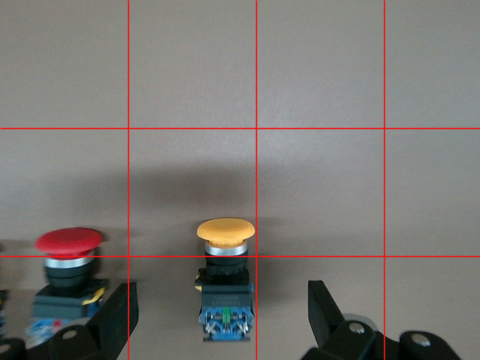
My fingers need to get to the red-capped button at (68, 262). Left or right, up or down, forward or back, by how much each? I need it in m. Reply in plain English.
Your fingertips get to the red-capped button at (68, 262) if you move the hand 0.103 metres left, 0.004 metres up and 0.027 metres forward.
